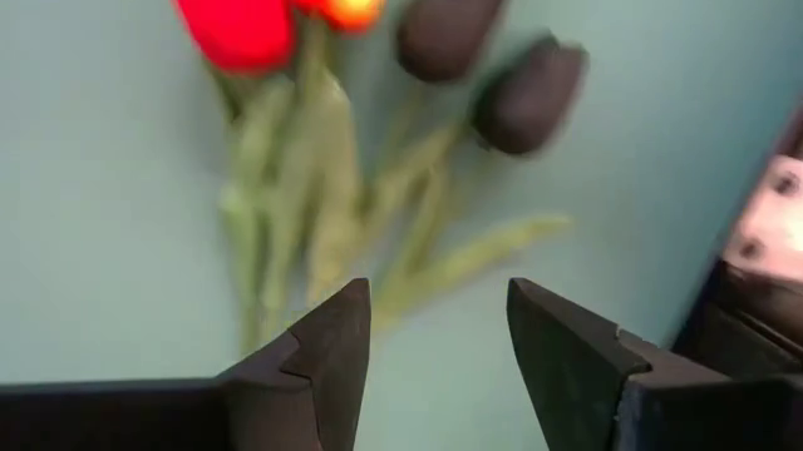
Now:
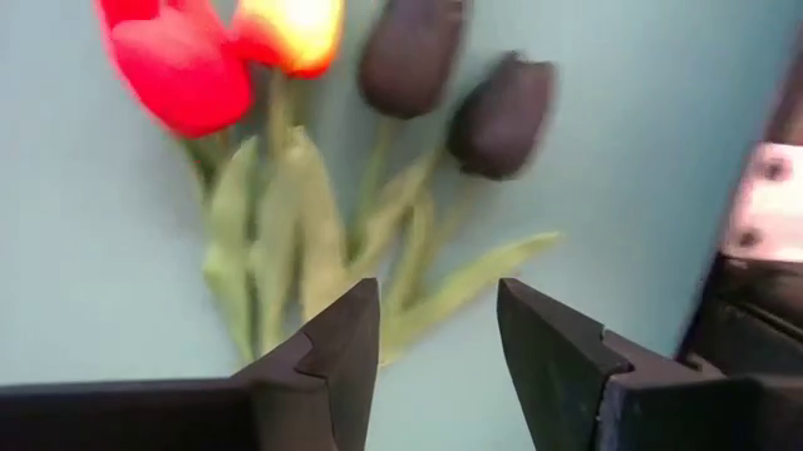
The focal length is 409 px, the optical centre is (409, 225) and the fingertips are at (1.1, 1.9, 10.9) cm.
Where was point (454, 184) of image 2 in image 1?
[472, 157]
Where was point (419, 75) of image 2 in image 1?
[456, 42]
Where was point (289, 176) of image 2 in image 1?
[316, 126]
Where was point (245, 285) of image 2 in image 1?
[258, 226]
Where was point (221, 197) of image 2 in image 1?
[248, 138]
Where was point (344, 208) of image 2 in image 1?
[364, 165]
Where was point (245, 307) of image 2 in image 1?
[254, 249]
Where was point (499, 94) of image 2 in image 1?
[528, 74]
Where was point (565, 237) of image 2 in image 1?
[570, 223]
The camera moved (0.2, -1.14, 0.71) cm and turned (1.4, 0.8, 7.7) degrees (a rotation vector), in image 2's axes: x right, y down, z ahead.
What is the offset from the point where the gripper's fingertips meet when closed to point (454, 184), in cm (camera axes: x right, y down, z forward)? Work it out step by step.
Same point in image 1: (472, 157)
Lens distortion: small
With the camera's turn undone = (472, 157) rotated by (-1.4, -0.8, -7.7) degrees = (457, 160)
Parallax in y = 160 - 184 = -24 px
Pixels from centre = 160 - 225 = -65 px
Depth = (focal length × move down - pixels from centre × move ahead) / parallax = (409 × (-1.14) - (-65) × 0.71) / (-24) = (-466.26 - (-46.15)) / (-24) = -420.11 / (-24) = 17.5 cm
Right of the camera = (x - centre x) × depth / focal length = (454 - 409) × 17.5 / 409 = 1.9 cm
Down from the camera = (y - centre y) × depth / focal length = (184 - 225) × 17.5 / 409 = -1.8 cm
From the fingertips = (right, down, depth) - fingertips = (1.9, -1.8, 17.5) - (1.1, 1.9, 10.9) = (0.8, -3.7, 6.6) cm
Would the fingertips close on that exact spot? no
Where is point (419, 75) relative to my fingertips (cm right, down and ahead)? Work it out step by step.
Same point in image 1: (456, 42)
Lens distortion: small
With the camera's turn undone = (456, 42) rotated by (-1.4, -0.8, -7.7) degrees = (426, 50)
Parallax in y = 50 - 75 = -25 px
Pixels from centre = 50 - 225 = -175 px
Depth = (focal length × move down - pixels from centre × move ahead) / parallax = (409 × (-1.14) - (-175) × 0.71) / (-25) = (-466.26 - (-124.25)) / (-25) = -342.01 / (-25) = 13.7 cm
Right of the camera = (x - centre x) × depth / focal length = (419 - 409) × 13.7 / 409 = 0.3 cm
Down from the camera = (y - centre y) × depth / focal length = (75 - 225) × 13.7 / 409 = -5.0 cm
From the fingertips = (right, down, depth) - fingertips = (0.3, -5.0, 13.7) - (1.1, 1.9, 10.9) = (-0.8, -6.9, 2.8) cm
Would the fingertips close on that exact spot? no
